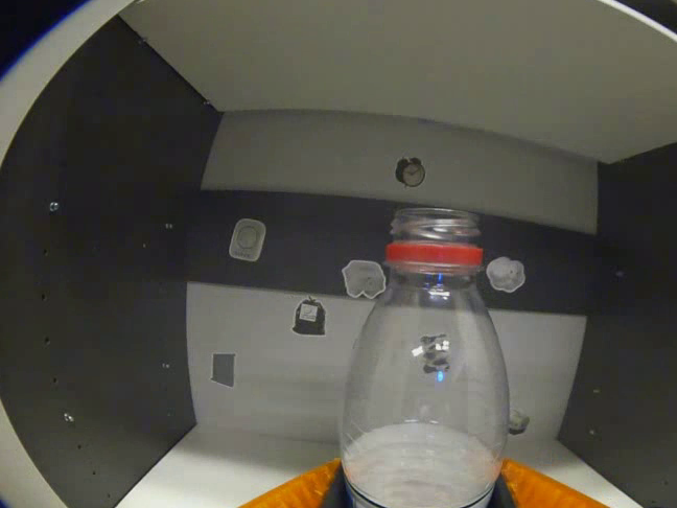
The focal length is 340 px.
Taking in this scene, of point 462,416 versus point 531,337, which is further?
point 531,337

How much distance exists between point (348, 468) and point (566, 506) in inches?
3.08

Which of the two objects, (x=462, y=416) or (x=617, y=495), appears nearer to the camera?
(x=462, y=416)

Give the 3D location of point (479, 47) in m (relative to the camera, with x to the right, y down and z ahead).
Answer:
(0.087, -0.177, 0.186)

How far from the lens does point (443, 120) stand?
32.8 cm

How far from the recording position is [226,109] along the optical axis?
0.34 metres

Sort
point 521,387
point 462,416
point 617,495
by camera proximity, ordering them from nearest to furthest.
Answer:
point 462,416
point 617,495
point 521,387

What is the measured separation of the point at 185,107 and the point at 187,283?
212 mm

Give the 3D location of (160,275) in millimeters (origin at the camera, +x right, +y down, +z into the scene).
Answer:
(-177, 17, 296)

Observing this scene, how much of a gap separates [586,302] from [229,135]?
0.48 metres

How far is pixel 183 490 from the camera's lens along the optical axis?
0.21 meters

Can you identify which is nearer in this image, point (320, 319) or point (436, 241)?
point (436, 241)

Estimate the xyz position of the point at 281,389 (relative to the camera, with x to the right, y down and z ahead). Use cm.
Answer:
(-7.1, 16.8, 34.6)

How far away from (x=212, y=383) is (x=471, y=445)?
1.147 ft

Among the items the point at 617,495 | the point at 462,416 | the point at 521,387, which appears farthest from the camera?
the point at 521,387

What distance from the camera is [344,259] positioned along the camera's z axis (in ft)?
1.12

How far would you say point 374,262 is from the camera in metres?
0.34

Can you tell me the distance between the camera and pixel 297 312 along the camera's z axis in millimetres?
346

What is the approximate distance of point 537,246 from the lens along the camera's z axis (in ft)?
1.07

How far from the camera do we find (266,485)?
247 millimetres

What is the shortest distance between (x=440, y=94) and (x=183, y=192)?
0.895ft

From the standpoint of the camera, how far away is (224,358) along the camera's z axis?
35.0 cm

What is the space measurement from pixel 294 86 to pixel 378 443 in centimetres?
33.0
